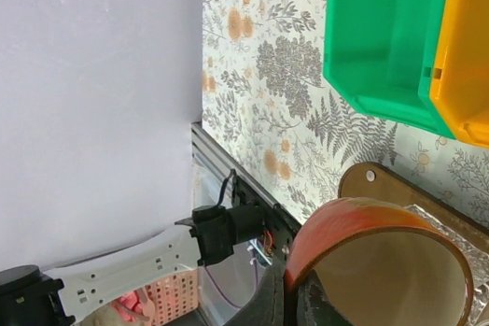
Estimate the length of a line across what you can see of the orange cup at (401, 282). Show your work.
Real size: about 6.7 cm
Edges: (303, 225), (465, 320)
Apparent size = sqrt((465 - 303)^2 + (320 - 225)^2) = 188 px
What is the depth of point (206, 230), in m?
0.61
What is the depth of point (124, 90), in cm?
75.2
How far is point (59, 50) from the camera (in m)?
0.66
